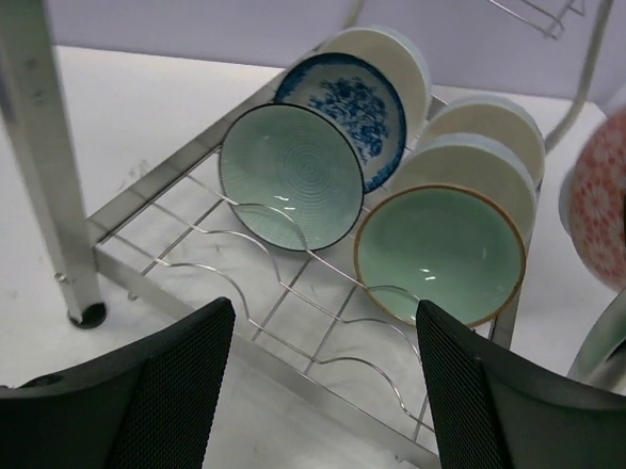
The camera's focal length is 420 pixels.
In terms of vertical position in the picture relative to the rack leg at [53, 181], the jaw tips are further down.
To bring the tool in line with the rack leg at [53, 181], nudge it left.
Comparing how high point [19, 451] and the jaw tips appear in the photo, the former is lower.
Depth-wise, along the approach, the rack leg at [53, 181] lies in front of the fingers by 0.056 meters.
